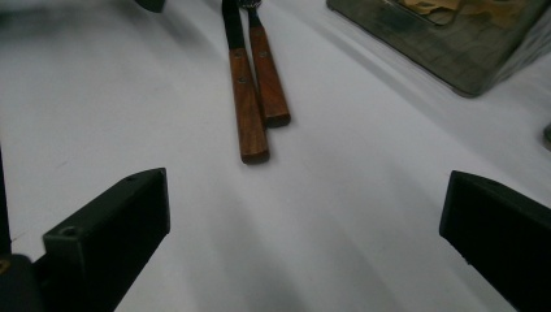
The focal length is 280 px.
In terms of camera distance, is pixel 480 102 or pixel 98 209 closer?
pixel 98 209

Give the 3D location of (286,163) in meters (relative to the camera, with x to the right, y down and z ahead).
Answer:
(0.006, 0.004, 0.160)

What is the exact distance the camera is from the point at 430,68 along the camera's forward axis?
0.614ft

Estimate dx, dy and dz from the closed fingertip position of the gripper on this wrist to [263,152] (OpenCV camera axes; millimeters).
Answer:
(-15, -8, 42)

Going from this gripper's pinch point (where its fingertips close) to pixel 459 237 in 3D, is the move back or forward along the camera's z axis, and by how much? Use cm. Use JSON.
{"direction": "back", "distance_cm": 3.6}

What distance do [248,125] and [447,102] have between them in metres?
0.126

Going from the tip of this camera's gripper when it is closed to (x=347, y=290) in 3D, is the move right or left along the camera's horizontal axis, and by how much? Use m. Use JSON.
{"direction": "right", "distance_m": 0.023}

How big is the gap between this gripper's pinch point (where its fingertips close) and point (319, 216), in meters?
0.040

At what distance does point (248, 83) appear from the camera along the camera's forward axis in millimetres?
183

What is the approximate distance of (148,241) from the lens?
76 mm

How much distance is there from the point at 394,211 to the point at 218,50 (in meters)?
0.172

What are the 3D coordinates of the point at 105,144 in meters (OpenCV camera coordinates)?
(-0.106, -0.007, 0.176)

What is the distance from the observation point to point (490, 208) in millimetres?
70

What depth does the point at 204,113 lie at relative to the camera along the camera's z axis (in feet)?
0.608

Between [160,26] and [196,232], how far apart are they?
0.194 meters

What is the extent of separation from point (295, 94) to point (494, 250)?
0.469ft

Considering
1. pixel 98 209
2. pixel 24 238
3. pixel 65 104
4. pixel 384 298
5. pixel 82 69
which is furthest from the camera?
pixel 82 69

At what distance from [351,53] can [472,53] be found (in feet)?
0.250

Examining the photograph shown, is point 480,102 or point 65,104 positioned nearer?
point 480,102

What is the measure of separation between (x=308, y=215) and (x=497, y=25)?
137 mm

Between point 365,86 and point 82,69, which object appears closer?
point 365,86

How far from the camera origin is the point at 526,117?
6.57 inches

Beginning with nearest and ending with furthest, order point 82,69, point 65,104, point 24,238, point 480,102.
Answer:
1. point 24,238
2. point 480,102
3. point 65,104
4. point 82,69

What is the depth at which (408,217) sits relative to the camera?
0.138 metres

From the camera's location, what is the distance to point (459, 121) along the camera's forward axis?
0.553ft

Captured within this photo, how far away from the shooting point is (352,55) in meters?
0.208

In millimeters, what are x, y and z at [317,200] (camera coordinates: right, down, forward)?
(22, 23, 146)
